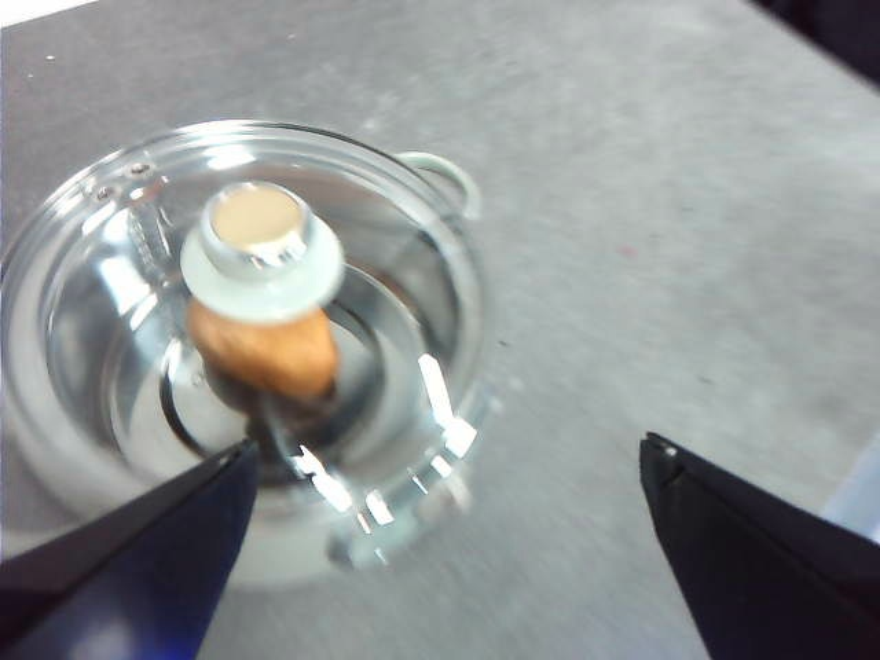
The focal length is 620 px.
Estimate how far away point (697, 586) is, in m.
0.109
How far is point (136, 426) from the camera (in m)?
0.356
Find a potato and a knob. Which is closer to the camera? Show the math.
Potato: at (263, 351), depth ≈ 34.2 cm
Knob: at (260, 249), depth ≈ 26.4 cm
Compare the depths: 26.4 < 34.2
Answer: knob
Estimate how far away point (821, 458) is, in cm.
47.9
